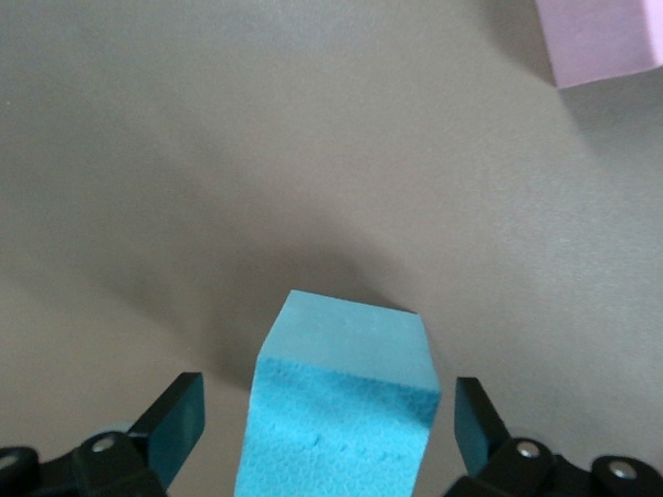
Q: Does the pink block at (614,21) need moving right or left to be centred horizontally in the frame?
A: left
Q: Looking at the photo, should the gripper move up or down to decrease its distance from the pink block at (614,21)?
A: up
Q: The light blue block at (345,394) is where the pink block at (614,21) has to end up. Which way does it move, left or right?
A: left
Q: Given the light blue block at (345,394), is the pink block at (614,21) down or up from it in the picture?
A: up
